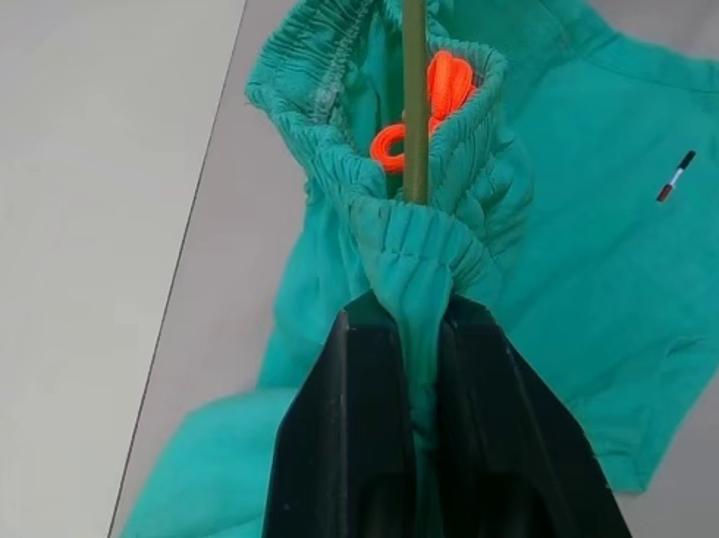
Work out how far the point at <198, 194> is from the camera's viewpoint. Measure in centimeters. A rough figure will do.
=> Roughly 38 centimeters.
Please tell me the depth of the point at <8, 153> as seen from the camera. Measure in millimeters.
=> The point at <8, 153> sits about 451 millimeters away.
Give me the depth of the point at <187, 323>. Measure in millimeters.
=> About 328 millimeters.
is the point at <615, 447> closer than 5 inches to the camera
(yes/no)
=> No
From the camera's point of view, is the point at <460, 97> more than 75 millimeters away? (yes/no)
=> Yes
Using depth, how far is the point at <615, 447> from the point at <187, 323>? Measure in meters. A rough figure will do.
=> Straight line: 0.23 meters.
